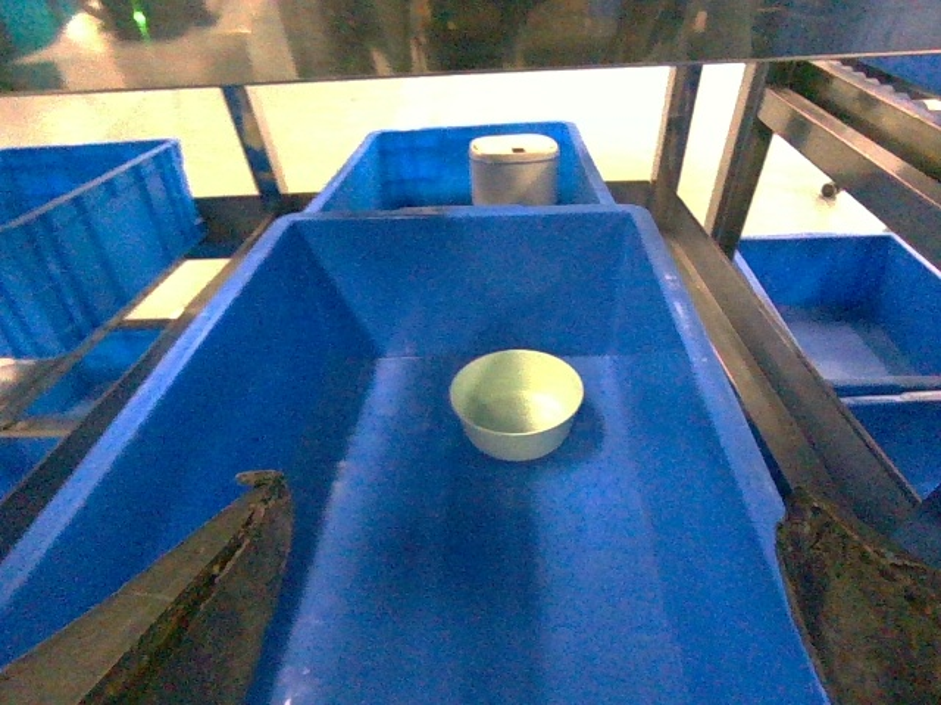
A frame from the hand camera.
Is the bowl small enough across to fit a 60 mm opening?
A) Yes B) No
B
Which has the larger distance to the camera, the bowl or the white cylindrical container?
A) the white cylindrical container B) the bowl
A
